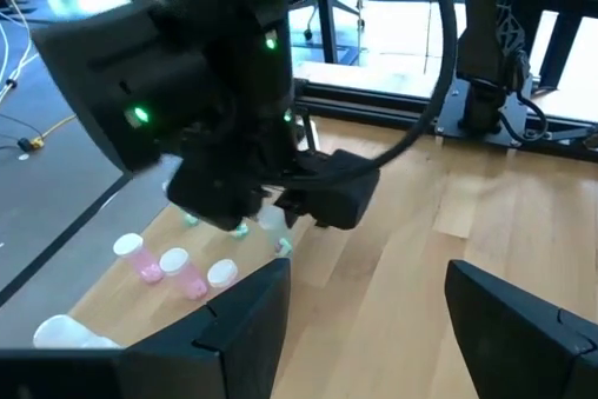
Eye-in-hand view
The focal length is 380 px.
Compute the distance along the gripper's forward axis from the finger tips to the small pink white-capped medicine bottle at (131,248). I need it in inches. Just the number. 9.7
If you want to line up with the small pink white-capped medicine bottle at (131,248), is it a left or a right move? left
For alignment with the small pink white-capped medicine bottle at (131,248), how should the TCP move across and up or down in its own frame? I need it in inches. left by 8.4 and down by 4.1
